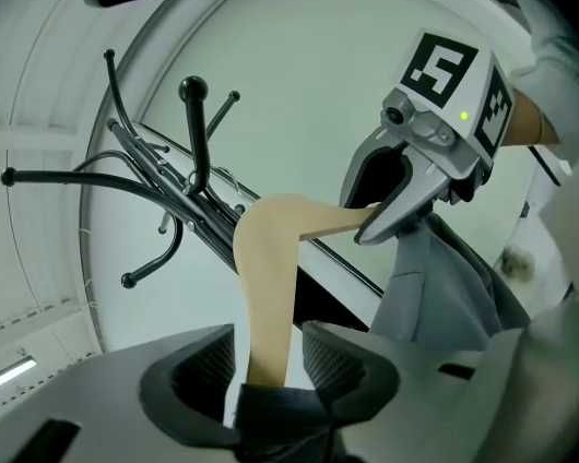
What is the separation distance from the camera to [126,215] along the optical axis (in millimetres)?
621

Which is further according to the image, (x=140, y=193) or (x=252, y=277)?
(x=140, y=193)

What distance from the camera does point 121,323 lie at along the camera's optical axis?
0.601 metres

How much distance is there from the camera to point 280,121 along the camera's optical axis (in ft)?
2.075

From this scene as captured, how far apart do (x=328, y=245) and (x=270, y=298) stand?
21.84 inches

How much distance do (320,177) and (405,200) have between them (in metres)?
0.534

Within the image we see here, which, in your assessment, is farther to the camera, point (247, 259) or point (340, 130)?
point (340, 130)

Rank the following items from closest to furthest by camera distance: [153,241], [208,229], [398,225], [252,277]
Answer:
[252,277] < [398,225] < [208,229] < [153,241]

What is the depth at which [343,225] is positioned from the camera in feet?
0.487

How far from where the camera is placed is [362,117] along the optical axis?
58.1 centimetres

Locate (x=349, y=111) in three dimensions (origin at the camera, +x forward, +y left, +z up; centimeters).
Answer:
(58.7, -24.9, 48.4)

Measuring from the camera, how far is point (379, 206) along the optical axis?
149 mm

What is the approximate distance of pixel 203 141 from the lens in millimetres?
112

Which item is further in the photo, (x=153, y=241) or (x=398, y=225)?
(x=153, y=241)

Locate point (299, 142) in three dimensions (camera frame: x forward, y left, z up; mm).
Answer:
(629, -47, 358)

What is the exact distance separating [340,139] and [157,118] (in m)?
1.061

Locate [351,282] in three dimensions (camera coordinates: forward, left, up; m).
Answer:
(0.592, -0.235, -0.188)

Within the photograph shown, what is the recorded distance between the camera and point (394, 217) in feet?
0.443

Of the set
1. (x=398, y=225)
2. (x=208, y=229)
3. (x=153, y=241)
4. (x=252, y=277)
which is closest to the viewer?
(x=252, y=277)

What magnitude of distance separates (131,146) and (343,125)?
68.5 cm

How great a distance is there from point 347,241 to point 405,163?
0.509 m

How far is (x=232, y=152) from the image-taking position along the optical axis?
67.8 centimetres

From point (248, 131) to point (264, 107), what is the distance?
13.1 centimetres
